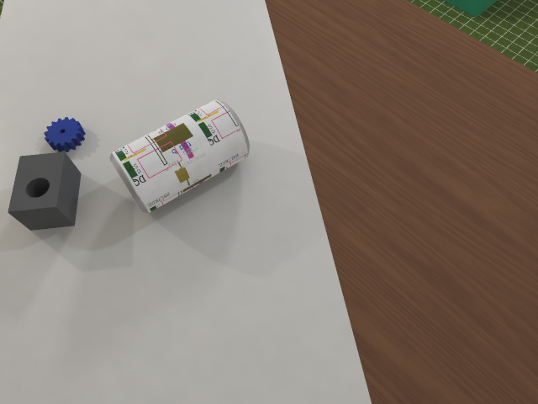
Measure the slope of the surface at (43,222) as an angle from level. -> 90 deg.
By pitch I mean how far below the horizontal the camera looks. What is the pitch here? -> 61 deg.
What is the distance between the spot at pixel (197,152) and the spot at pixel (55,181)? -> 5.4 inches.
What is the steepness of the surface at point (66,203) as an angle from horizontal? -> 90 deg.
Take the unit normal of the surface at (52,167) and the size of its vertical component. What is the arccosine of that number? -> 0 deg.
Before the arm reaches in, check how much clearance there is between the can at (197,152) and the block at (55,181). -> 1.8 inches.
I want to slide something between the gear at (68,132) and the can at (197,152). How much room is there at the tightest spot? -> 2.9 inches.
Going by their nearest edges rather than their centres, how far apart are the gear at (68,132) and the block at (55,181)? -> 1.2 inches.
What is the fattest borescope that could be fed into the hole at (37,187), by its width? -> 0.8 inches.
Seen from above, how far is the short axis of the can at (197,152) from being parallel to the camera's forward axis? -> 35 deg.
